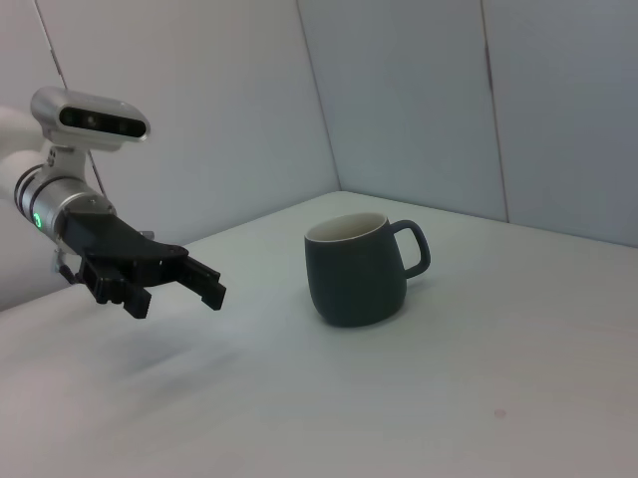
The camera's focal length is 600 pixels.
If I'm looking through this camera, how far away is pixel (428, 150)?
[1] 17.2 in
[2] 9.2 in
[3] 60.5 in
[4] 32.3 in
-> 4
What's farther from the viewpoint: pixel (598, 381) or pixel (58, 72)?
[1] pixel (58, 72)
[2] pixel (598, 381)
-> 1
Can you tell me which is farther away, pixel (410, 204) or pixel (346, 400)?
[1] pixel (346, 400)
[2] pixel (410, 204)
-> 2
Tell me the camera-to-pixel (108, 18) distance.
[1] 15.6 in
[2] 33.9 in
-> 2
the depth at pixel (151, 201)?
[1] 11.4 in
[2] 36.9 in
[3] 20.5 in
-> 2
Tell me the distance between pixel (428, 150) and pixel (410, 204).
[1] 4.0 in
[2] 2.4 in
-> 1
